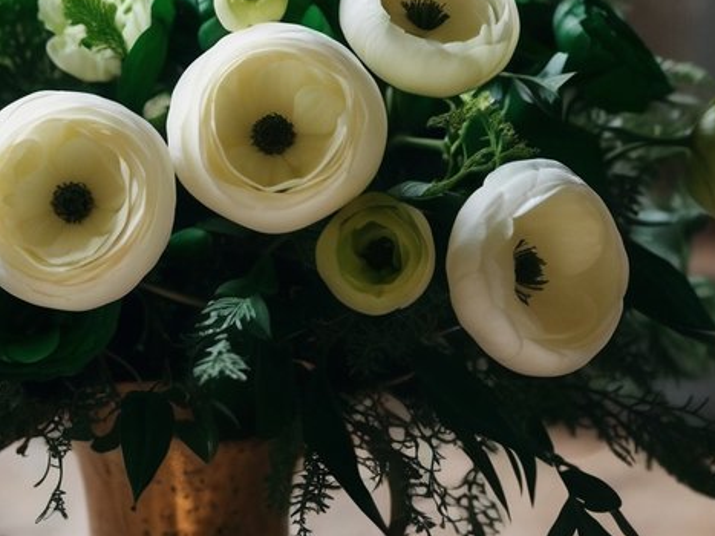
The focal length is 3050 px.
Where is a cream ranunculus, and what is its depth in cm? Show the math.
Pixel: (276, 127)
Edges: (169, 130), (386, 123)
Size in the image = √((386 − 169)² + (130 − 123)²) = 217 px
Real size ≈ 6.8 cm
Distance = focal length × real size ÷ size in the image = 3050 × 6.8 ÷ 217 = 95.6 cm
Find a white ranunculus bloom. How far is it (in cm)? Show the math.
Pixel: (68, 199)
Edges: (32, 95), (103, 302)
Size in the image = √((103 − 32)² + (302 − 95)²) = 219 px
Real size ≈ 6.7 cm
Distance = focal length × real size ÷ size in the image = 3050 × 6.7 ÷ 219 = 93.3 cm
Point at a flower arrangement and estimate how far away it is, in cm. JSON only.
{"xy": [175, 166], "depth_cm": 95.7}
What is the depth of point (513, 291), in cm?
94.9
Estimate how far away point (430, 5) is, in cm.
98.3
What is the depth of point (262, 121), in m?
0.956
